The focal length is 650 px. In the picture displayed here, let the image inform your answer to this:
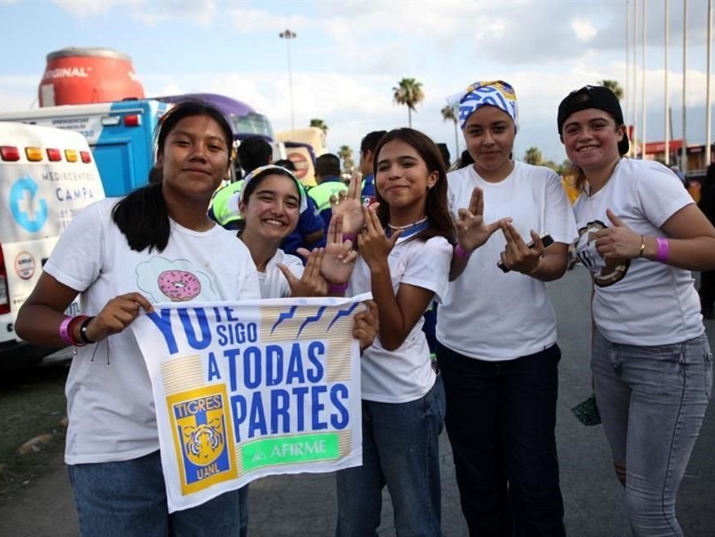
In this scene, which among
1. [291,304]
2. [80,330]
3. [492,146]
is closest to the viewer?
[80,330]

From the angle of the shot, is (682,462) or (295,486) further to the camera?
(295,486)

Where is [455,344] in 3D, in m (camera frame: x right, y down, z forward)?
(0.43, 0.33, 2.84)

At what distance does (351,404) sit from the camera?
2.40 metres

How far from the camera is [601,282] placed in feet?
8.69

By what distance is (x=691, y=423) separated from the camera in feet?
8.07

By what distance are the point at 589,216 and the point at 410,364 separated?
1002 mm

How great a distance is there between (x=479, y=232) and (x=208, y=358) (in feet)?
3.74

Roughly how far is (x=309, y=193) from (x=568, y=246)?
3685 mm

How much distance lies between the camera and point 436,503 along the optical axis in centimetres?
260

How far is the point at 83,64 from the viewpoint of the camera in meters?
12.3

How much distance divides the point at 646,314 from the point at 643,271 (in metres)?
0.17

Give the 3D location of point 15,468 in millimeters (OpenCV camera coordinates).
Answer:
(-2353, 1375, 4462)

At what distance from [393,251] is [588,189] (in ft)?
3.15

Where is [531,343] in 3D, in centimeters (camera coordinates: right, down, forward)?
(74, 32, 273)

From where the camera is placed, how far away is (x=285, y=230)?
9.02ft

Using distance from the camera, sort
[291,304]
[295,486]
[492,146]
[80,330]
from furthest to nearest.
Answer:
[295,486] > [492,146] > [291,304] > [80,330]

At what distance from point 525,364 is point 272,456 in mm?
1134

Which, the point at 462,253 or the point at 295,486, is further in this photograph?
the point at 295,486

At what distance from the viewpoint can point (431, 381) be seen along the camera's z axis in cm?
257

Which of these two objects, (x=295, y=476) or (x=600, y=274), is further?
(x=295, y=476)

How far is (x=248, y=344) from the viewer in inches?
89.6

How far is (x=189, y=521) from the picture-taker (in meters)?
2.15
